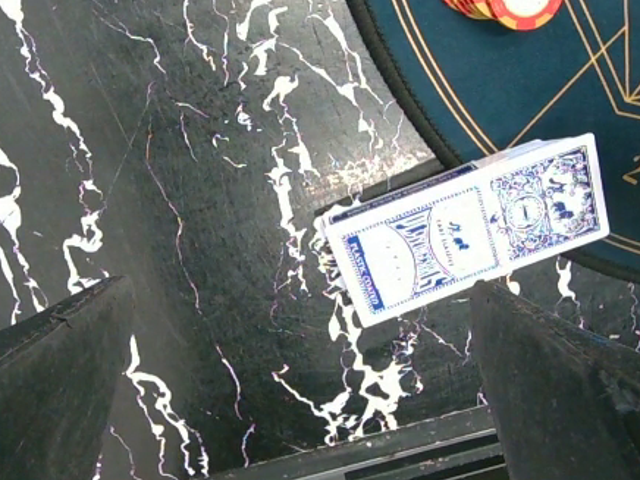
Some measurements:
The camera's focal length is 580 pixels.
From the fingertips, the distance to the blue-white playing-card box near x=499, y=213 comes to 195 mm.
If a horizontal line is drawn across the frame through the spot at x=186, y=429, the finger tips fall above it.
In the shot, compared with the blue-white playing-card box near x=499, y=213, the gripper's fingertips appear lower.
